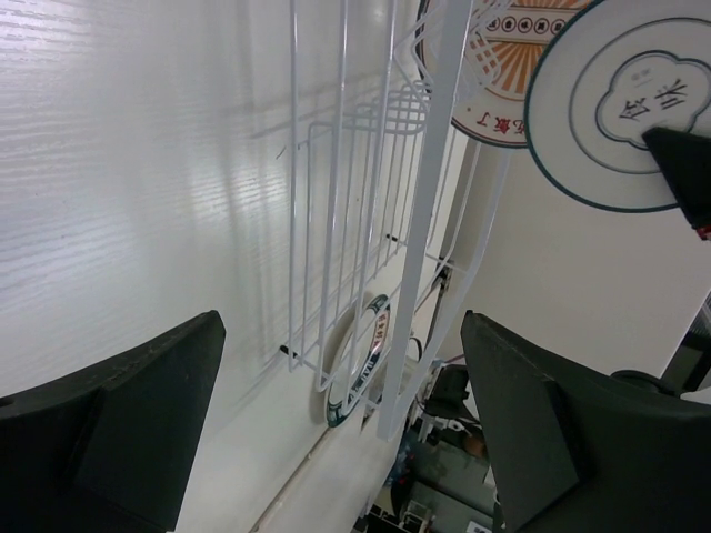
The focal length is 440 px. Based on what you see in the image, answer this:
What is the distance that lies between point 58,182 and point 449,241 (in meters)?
1.001

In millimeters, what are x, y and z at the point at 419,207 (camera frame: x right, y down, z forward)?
(30, -30, 218)

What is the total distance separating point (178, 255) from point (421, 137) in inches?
15.37

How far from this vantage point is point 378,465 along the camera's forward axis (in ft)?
3.521

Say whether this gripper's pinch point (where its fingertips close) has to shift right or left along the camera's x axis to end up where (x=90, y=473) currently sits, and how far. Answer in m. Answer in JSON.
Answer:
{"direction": "left", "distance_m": 0.040}

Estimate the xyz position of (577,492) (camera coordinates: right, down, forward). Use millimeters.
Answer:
(37, 38, 72)

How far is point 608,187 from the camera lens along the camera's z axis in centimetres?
37.2

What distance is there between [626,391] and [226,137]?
0.218 metres

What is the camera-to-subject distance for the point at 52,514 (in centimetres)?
6.9

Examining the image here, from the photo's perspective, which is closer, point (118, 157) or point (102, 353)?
point (118, 157)

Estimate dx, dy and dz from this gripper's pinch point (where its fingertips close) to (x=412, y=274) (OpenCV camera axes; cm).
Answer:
(3.6, -1.4, 9.2)

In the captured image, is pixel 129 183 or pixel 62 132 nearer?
pixel 62 132

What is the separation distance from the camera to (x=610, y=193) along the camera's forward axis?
374 mm

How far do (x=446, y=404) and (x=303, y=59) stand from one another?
59.4cm

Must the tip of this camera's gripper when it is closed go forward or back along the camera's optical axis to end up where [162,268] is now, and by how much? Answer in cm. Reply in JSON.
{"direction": "forward", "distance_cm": 7.4}

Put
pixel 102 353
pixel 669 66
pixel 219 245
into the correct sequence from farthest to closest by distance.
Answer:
pixel 669 66
pixel 219 245
pixel 102 353

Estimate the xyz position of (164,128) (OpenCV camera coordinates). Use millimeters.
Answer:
(-89, -63, 197)

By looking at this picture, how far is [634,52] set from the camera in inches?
12.55

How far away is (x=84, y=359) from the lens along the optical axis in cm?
19.6

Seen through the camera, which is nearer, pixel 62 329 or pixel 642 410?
pixel 642 410

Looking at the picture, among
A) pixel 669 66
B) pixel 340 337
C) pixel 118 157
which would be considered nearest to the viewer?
pixel 118 157

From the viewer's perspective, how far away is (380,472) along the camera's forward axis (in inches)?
45.34

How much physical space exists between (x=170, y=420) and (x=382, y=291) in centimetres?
50.5

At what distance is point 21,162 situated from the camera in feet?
0.485

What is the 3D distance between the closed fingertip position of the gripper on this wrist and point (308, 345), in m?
0.290

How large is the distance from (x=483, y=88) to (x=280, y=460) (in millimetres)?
430

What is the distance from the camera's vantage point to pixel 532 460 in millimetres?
90
